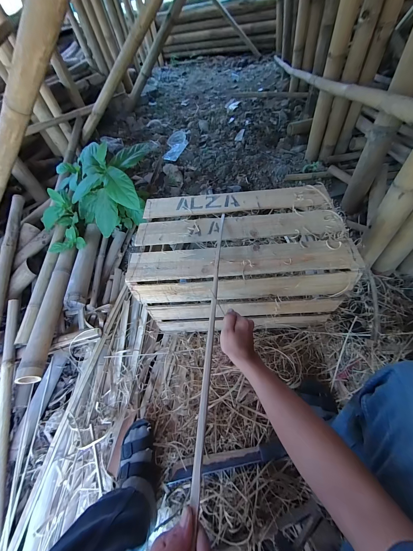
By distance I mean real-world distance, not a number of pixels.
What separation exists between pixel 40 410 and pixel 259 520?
72.8 cm

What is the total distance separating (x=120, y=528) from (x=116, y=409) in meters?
0.312

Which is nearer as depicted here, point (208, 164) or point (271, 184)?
point (271, 184)

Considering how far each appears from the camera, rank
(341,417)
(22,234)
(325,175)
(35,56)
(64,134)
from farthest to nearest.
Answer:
(64,134), (325,175), (22,234), (35,56), (341,417)

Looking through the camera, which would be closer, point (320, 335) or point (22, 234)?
point (320, 335)

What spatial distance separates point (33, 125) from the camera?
1.342m

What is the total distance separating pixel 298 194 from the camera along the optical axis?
667mm

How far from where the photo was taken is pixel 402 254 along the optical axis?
2.579 feet

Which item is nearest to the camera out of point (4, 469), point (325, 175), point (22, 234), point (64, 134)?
point (4, 469)

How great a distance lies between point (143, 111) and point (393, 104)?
2.206 meters

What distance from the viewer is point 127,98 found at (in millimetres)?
2056

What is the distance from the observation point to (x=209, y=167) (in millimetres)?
1490

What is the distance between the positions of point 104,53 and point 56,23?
206.4cm

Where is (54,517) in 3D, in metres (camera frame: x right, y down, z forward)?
(-0.399, 0.634, 0.566)

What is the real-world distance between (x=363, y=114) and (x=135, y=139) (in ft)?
5.331

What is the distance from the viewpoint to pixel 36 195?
136.0 centimetres

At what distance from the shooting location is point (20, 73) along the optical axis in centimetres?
53.7

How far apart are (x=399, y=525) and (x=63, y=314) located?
3.371 ft

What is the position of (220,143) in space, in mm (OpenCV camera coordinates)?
(105, -1011, 1659)

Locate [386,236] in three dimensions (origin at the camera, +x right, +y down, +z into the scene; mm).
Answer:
(612, -132, 736)

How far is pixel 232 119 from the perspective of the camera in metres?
1.873

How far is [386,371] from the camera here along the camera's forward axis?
360mm

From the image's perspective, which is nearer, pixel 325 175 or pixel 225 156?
pixel 325 175
